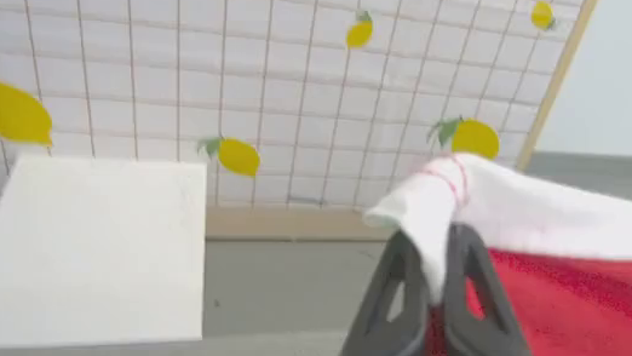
**Question:** Judge whether the white block seen at (81, 256) lies more than 0.4 metres away from the camera. Write 1 for yes and 0 for no.
**Answer:** 1

**Question:** What's the depth to the spot at pixel (274, 176)?
**Answer:** about 0.783 metres

**Question:** the depth at the spot at pixel (483, 52)?
**Answer:** about 0.701 metres

**Question:** How far is the spot at pixel (580, 79) from where the picture was taken?
**Answer:** about 0.919 metres

**Question:** Need to know the nearer one: the spot at pixel (111, 260) or the spot at pixel (620, 50).
**Answer:** the spot at pixel (111, 260)

**Question:** depth from camera for the spot at pixel (270, 101)
**Answer:** about 0.716 metres

